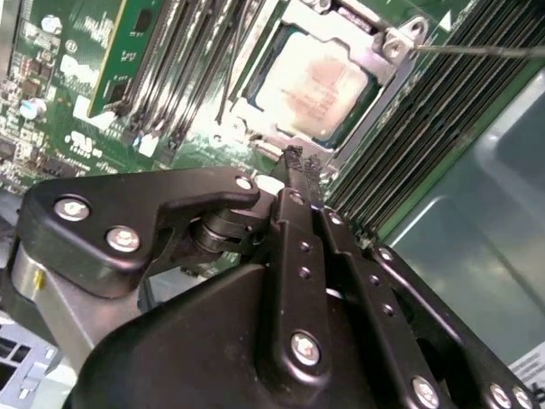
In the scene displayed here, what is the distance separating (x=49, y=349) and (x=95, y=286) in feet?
0.637

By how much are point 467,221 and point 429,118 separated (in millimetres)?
54

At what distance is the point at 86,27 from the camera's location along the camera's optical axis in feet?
0.536

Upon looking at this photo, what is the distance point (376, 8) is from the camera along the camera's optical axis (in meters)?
0.158

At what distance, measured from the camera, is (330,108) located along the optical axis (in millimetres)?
174

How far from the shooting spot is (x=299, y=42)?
0.160m

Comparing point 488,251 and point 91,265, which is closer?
point 91,265

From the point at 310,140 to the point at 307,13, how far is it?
5.8 centimetres

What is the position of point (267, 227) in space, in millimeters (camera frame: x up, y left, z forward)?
(-7, 1, 113)

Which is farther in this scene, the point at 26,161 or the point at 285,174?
the point at 26,161

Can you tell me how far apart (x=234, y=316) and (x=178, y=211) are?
3.2cm

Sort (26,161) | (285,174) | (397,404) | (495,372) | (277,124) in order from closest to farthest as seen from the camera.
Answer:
(397,404), (495,372), (285,174), (277,124), (26,161)

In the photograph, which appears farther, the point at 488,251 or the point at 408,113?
the point at 408,113

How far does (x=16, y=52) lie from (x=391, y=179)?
20.3cm

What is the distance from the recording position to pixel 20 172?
0.204 meters

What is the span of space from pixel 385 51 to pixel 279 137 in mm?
63

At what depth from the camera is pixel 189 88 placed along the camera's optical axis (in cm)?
17.5

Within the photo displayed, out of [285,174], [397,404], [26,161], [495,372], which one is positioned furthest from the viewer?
[26,161]

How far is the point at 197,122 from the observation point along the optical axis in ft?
0.609

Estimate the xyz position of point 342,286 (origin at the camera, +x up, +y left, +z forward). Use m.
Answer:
(-0.022, -0.019, 0.096)

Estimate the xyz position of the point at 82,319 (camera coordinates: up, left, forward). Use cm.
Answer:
(-2.1, 3.5, 6.4)

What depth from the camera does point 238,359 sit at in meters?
0.064

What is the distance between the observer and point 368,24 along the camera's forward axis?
15.9cm
